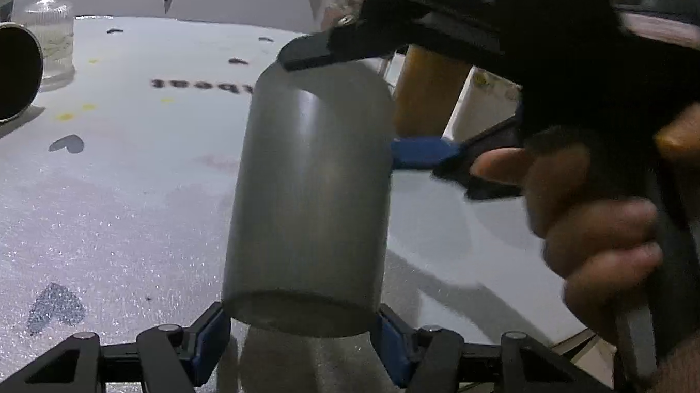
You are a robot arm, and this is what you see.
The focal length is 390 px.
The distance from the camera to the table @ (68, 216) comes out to 19.1 cm.
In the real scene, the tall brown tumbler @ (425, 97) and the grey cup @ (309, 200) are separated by 29.5 cm, point to point.
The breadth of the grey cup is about 5.6 cm.
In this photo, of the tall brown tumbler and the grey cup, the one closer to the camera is the grey cup.
